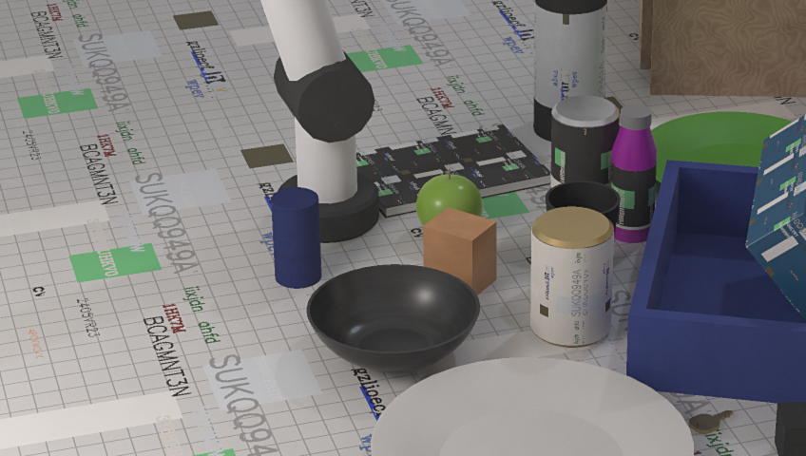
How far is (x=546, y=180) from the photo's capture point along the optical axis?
235.6cm

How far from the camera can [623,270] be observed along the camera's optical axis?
2201 millimetres

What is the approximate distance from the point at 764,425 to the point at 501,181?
48.2 cm

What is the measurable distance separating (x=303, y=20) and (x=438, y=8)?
62.8 cm

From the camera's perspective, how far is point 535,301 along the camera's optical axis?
2076mm

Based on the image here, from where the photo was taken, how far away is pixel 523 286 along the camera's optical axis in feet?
7.144

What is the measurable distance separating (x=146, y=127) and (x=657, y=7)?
57.1 cm

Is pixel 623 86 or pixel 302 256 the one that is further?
pixel 623 86

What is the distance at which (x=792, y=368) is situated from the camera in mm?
1973

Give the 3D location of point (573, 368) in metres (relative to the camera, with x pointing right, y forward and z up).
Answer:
(0.150, 2.012, -0.123)

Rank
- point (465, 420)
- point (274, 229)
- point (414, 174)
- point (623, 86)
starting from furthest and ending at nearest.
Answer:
1. point (623, 86)
2. point (414, 174)
3. point (274, 229)
4. point (465, 420)

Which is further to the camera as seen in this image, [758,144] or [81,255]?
[758,144]

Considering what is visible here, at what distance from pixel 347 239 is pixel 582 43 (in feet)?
1.113

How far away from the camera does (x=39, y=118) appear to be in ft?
8.258

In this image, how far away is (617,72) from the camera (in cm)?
259.3

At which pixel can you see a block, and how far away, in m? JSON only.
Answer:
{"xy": [462, 247], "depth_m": 2.137}

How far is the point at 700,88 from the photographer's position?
253.3 cm

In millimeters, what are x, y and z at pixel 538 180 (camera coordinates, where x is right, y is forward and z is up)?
(139, 2352, 49)

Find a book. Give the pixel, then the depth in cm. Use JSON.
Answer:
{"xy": [458, 152], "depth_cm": 240.0}
